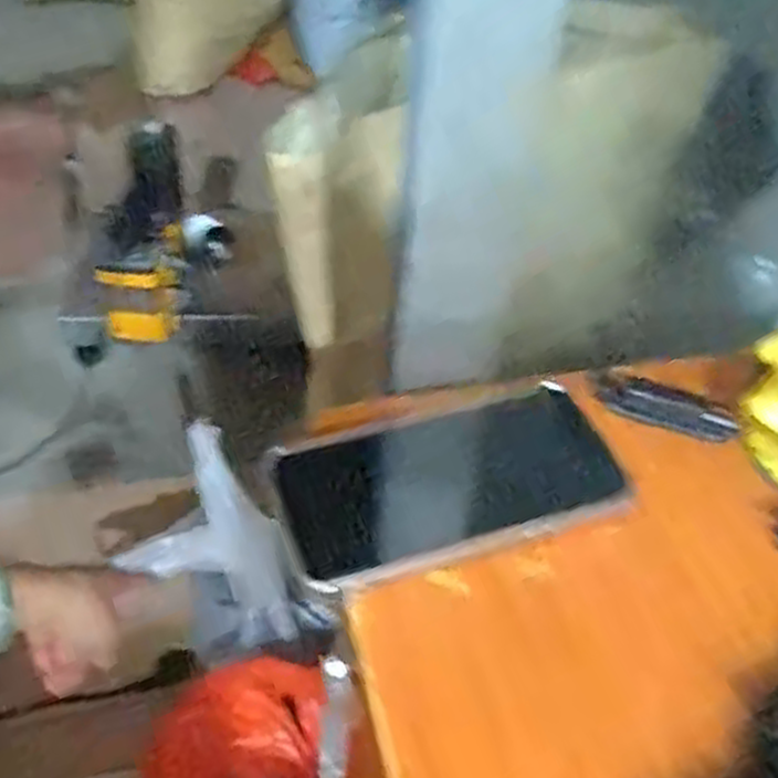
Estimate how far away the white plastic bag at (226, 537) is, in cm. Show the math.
Endpoints: (188, 423), (327, 649)
Physical span ≈ 28.8 cm
Apparent span = √((327 − 188)² + (649 − 423)²) = 265 px
Focal length ≈ 880 px
Distance = focal length × physical span / apparent span = 880 × 28.8 / 265 = 95.6 cm
